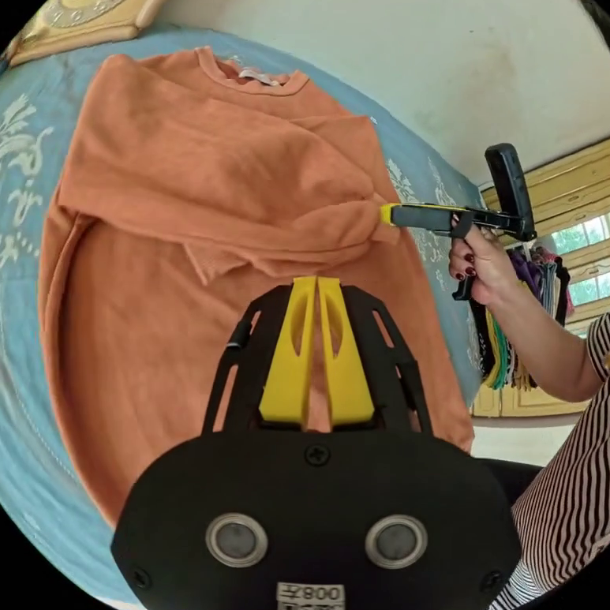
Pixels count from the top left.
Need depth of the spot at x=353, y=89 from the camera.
It's about 0.487m away.
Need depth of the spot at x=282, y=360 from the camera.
It's about 0.080m away.
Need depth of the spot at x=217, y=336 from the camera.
It's about 0.220m away.
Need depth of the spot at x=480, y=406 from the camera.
It's about 1.672m away.
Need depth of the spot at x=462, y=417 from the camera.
It's about 0.424m away.
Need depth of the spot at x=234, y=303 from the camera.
It's about 0.235m away.
